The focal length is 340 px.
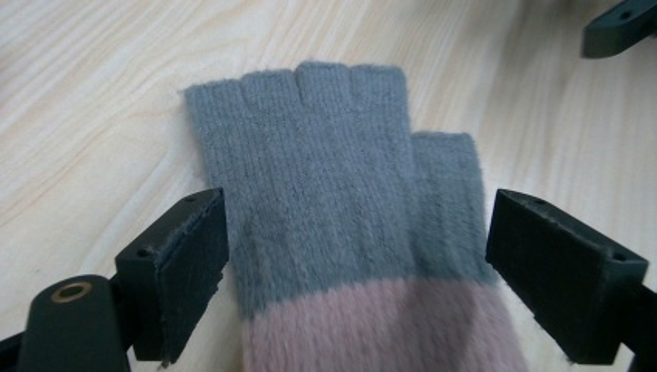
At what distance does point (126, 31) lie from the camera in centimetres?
16.6

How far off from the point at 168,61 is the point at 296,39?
0.215ft

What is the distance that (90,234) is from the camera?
126mm

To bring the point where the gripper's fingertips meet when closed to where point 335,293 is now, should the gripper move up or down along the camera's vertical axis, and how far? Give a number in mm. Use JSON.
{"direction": "down", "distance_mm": 23}

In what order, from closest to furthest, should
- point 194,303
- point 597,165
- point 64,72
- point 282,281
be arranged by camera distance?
point 194,303, point 282,281, point 64,72, point 597,165

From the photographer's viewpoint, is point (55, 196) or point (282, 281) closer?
point (282, 281)

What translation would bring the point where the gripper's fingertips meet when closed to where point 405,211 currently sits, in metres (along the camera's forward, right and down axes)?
(0.002, 0.017, 0.001)

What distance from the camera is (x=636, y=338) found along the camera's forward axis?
0.202 feet

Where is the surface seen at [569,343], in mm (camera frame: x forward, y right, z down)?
(69, 50, 32)

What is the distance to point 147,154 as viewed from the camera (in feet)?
0.466

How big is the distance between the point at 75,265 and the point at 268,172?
7.9 centimetres

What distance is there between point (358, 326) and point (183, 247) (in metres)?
0.051

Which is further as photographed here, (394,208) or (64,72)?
(64,72)

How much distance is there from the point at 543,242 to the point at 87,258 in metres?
0.146

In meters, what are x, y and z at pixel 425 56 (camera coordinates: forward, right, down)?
(0.186, 0.054, -0.072)

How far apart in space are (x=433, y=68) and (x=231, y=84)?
0.353 ft

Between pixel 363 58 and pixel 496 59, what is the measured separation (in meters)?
0.080

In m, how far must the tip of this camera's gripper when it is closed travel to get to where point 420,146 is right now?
0.047

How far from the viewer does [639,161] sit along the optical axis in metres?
0.176

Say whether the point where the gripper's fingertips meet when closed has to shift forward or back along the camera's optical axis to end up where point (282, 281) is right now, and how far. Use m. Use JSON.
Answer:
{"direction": "back", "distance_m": 0.018}

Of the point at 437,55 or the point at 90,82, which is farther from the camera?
the point at 437,55

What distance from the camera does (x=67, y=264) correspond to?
12.1 cm

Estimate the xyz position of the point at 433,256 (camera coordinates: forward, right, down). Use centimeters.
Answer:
(10.5, 3.3, 2.2)

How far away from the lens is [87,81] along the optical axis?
15.2cm

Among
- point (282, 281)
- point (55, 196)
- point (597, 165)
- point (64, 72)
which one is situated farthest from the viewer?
point (597, 165)

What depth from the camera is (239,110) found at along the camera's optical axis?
14.3cm

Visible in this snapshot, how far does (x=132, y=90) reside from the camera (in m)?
0.153
